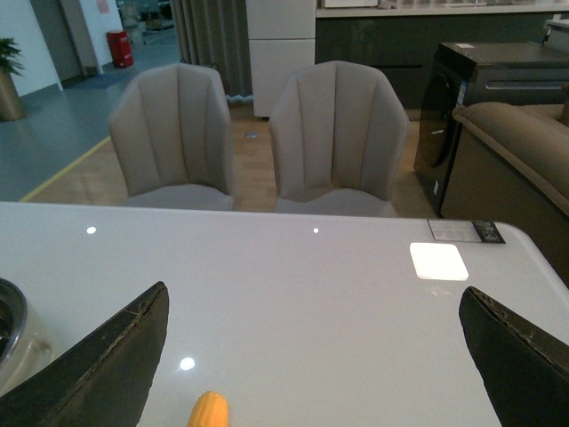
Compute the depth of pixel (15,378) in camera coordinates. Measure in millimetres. 336
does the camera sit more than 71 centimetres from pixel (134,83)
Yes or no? Yes.
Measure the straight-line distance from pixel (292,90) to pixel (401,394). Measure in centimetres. 91.4
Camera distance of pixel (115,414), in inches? 2.9
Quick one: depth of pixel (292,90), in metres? 1.103
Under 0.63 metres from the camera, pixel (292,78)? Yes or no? No.
